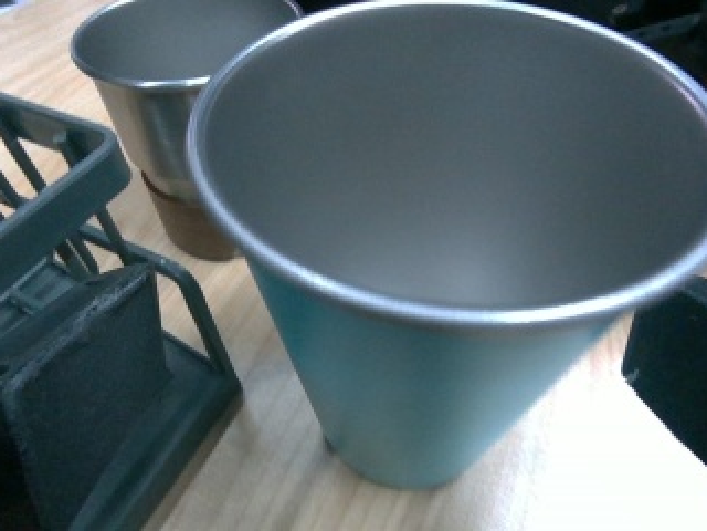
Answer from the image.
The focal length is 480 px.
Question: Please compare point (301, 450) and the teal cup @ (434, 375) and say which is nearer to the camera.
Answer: the teal cup @ (434, 375)

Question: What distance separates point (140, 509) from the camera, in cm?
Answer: 13.7 centimetres

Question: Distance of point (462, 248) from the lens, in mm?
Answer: 134 millimetres

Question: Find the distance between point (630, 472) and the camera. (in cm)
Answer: 15.0 centimetres

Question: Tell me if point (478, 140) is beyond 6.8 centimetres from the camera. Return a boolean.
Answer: true

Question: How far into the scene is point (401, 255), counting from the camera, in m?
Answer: 0.138 metres

